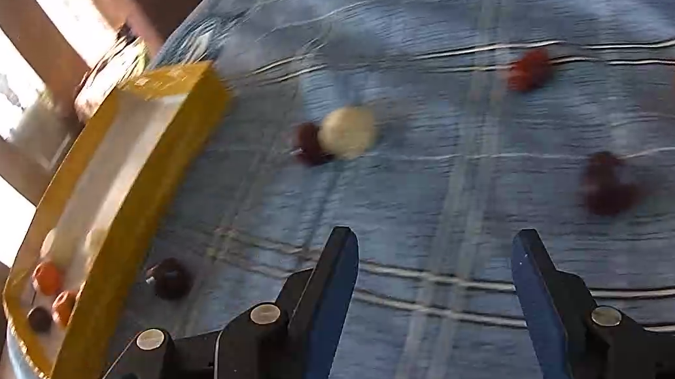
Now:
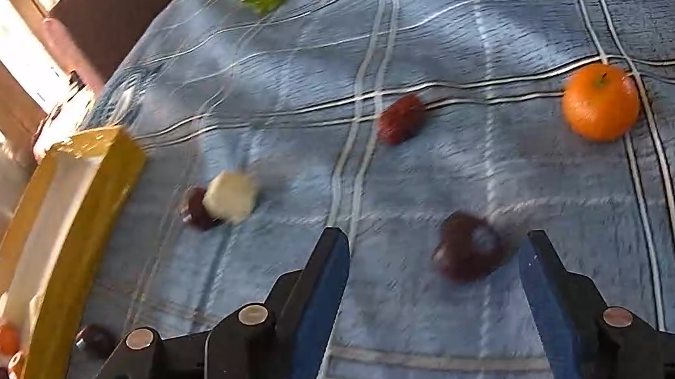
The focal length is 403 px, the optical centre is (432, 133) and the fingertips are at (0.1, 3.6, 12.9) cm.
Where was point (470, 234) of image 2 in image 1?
[612, 172]
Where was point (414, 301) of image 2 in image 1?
[552, 235]
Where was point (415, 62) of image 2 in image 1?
[533, 22]
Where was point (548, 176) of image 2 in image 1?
[672, 129]
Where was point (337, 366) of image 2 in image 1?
[471, 298]
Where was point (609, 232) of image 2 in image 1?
out of view
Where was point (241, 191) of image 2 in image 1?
[361, 127]
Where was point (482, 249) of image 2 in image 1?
[624, 186]
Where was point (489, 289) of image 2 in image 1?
[627, 224]
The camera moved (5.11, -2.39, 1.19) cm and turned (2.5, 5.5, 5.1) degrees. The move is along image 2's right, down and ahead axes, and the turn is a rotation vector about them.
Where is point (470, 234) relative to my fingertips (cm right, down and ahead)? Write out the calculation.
Same point in image 1: (612, 172)
Lens distortion: too large to triangulate
Depth by eye ≈ 15.9 cm
Right of the camera ≈ 1.6 cm
Down from the camera ≈ 4.1 cm
From the fingertips = (right, down, depth) - fingertips = (1.6, 4.1, 15.9) - (0.1, 3.6, 12.9) = (1.5, 0.5, 3.0) cm
Is that point where the fingertips would close? no
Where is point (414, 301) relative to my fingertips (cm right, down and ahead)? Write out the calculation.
Same point in image 1: (552, 235)
Lens distortion: too large to triangulate
Depth by eye ≈ 16.6 cm
Right of the camera ≈ -0.8 cm
Down from the camera ≈ 7.4 cm
From the fingertips = (right, down, depth) - fingertips = (-0.8, 7.4, 16.6) - (0.1, 3.6, 12.9) = (-0.9, 3.8, 3.7) cm
Is that point where the fingertips would close? no
